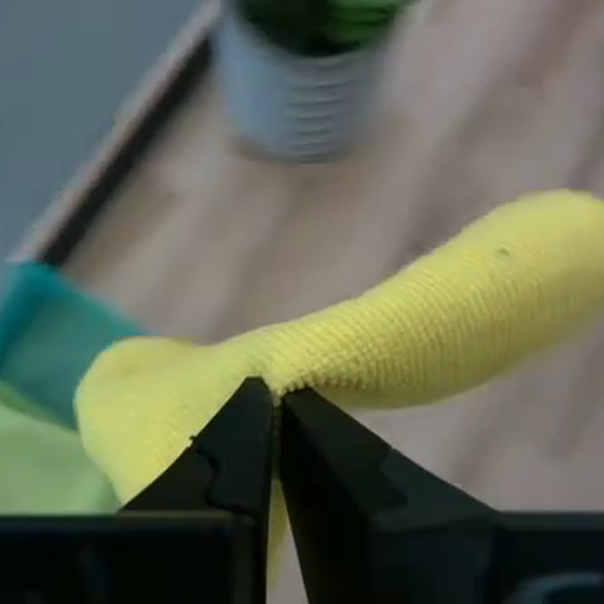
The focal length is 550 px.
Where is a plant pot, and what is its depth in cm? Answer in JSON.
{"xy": [299, 98], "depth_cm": 37.4}
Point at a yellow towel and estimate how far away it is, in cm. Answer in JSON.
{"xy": [531, 270], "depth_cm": 12.1}
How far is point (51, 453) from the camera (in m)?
0.360
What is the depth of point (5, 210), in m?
1.386
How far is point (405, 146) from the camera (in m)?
0.465
